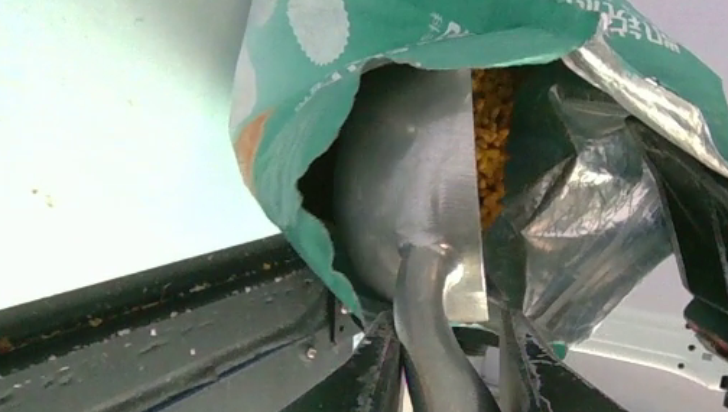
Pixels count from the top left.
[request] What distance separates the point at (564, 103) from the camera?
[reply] 8.2 inches.
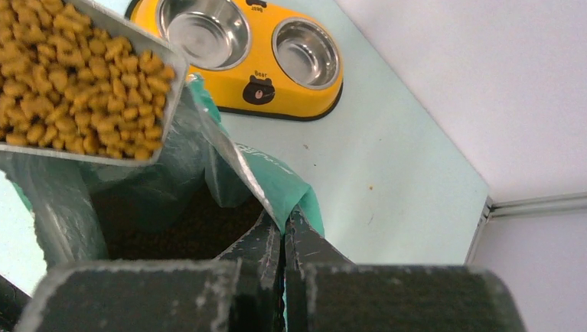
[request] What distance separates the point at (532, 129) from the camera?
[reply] 25.8 inches.
